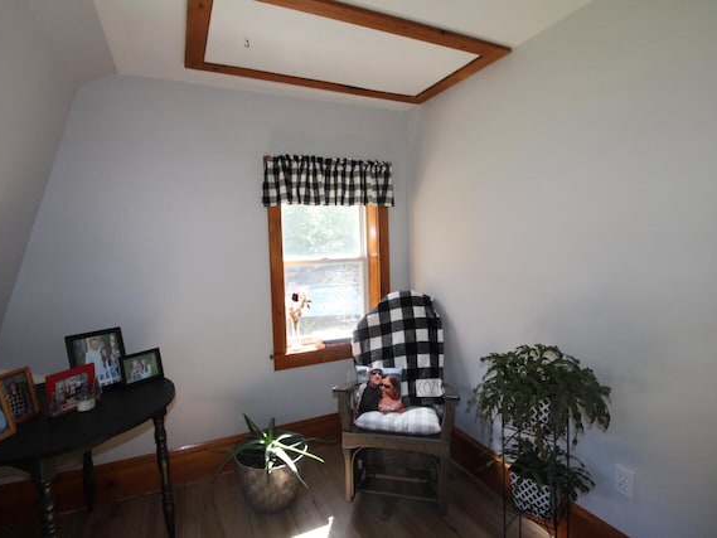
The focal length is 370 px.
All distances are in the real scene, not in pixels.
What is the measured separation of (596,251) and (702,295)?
0.38 meters

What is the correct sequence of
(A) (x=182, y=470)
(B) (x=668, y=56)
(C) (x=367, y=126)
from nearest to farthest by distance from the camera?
(B) (x=668, y=56) < (A) (x=182, y=470) < (C) (x=367, y=126)

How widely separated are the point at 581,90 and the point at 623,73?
17 cm

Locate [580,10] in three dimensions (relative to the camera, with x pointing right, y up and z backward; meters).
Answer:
(0.93, 1.09, -1.61)

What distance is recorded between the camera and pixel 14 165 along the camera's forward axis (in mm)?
1423

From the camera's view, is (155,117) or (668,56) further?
(155,117)

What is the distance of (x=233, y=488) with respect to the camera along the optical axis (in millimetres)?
2156

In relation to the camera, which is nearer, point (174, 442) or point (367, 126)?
point (174, 442)

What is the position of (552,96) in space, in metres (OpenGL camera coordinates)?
(0.89, 0.80, -1.75)

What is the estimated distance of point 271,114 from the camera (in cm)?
234

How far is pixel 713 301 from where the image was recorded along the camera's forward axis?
50.6 inches

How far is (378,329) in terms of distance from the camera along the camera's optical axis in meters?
2.42

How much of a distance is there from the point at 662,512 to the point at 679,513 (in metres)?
0.06

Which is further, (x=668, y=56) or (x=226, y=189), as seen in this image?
(x=226, y=189)

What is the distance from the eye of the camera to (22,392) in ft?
4.64

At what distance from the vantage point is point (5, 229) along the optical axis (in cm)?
153

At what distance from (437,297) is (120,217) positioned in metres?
2.00

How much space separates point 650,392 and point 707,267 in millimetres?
508

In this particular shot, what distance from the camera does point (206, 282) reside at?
2215 millimetres

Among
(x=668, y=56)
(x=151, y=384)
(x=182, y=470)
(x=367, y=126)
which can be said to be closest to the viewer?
(x=668, y=56)

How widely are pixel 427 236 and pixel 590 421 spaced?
4.78ft

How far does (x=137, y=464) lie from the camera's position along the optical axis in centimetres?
207

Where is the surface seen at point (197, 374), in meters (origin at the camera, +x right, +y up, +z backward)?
(-0.97, -0.64, -2.21)
